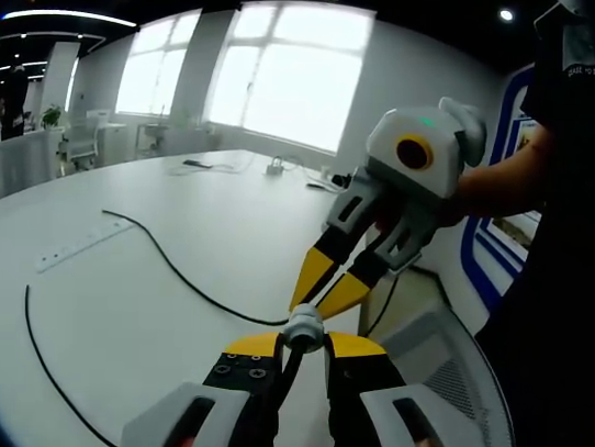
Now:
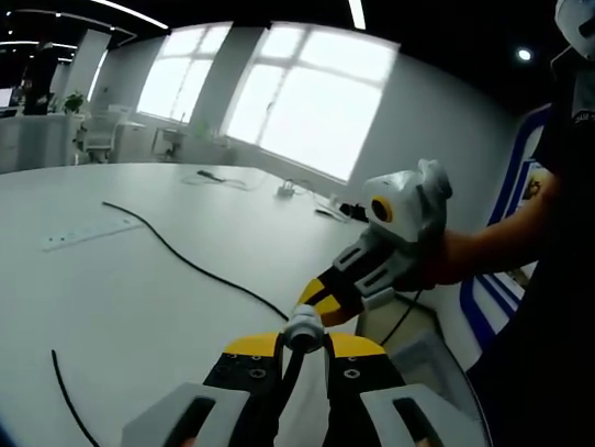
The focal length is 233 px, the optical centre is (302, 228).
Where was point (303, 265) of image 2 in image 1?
[300, 242]
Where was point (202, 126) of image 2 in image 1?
[183, 116]
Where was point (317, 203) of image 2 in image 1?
[308, 177]
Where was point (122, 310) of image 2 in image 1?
[123, 317]
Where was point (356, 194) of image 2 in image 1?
[346, 165]
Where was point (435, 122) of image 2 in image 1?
[419, 85]
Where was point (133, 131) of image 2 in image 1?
[114, 132]
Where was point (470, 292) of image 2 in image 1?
[470, 252]
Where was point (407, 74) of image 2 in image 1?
[386, 40]
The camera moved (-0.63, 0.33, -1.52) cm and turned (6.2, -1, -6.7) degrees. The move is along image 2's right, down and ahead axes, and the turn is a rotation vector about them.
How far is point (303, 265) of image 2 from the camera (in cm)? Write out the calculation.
Match in image 1: (300, 242)
Lens distortion: small
With the camera's turn undone = (300, 242) rotated by (-6.2, 1, 6.7) degrees = (301, 267)
Parallax in x = 301 - 303 = -2 px, too small to triangulate
Depth ≈ 68.0 cm
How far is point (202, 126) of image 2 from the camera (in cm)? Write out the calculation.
Match in image 1: (183, 116)
Lens distortion: too large to triangulate
Depth ≈ 278.8 cm
